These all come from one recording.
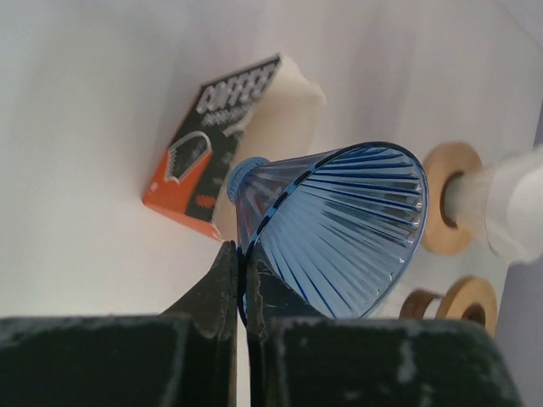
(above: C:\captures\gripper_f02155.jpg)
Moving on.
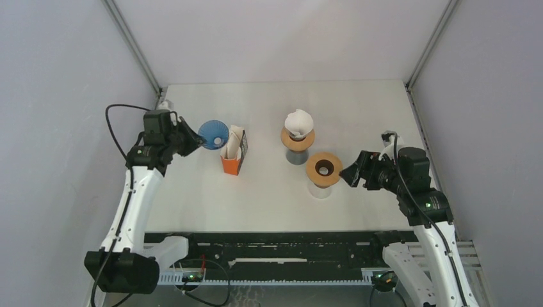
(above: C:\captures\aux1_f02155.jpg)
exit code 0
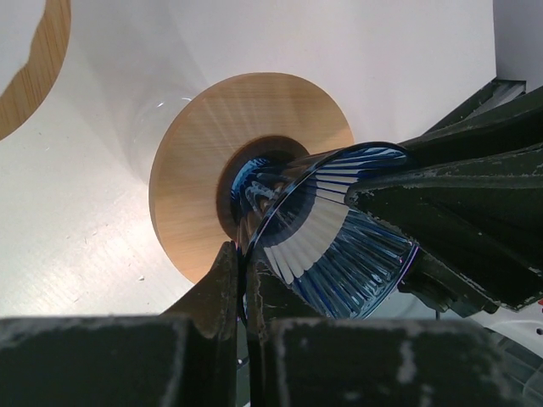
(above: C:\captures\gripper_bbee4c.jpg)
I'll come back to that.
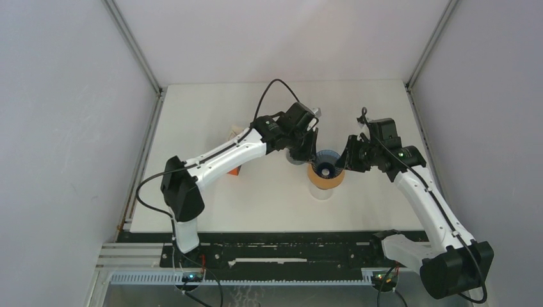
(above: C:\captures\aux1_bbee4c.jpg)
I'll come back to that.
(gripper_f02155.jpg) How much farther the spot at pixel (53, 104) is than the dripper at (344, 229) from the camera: 0.110 m.
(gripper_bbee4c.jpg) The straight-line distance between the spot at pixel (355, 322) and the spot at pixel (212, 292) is 0.061 m.
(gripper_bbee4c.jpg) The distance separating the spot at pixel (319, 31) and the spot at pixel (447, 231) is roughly 0.255 m.
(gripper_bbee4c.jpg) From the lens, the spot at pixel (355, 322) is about 0.034 m away.
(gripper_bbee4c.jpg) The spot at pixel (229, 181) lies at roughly 0.173 m from the camera.
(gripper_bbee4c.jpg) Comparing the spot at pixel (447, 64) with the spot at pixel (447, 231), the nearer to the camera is the spot at pixel (447, 231).
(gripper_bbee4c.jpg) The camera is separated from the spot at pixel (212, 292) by 0.090 m.
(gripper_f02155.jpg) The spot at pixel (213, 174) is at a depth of 0.261 m.
